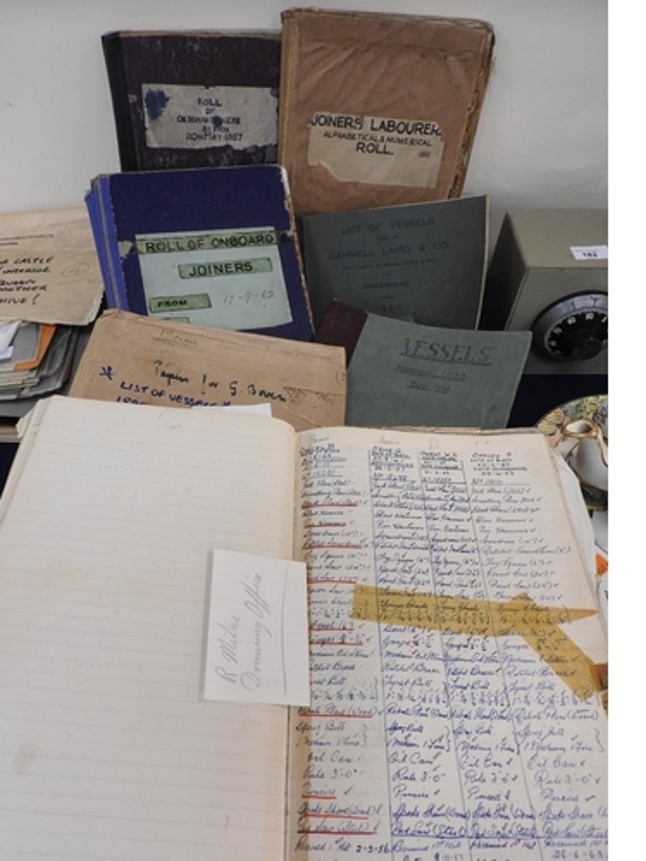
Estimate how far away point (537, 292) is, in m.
0.977
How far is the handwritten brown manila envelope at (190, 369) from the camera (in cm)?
86.5
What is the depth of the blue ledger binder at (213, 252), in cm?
95.4
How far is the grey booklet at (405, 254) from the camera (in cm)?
101.2
